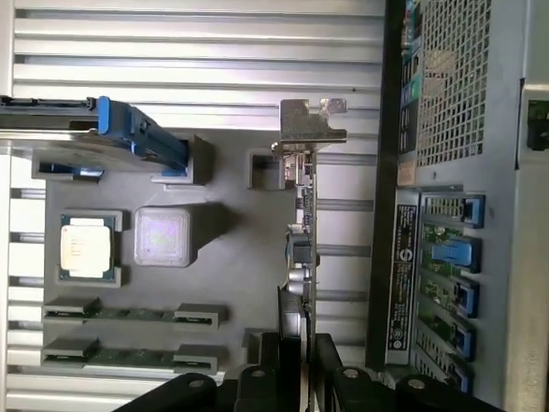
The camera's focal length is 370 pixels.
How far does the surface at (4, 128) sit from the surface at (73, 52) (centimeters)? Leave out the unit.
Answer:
19.5
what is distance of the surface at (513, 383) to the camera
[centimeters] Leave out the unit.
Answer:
14.5
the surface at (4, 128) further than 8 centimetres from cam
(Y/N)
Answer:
Y
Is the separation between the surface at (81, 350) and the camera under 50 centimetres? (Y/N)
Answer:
Y
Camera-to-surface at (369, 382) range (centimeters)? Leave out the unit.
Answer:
9.5
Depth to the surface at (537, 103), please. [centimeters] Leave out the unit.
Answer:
14.2
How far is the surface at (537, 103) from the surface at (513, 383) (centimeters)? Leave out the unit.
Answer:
11.0
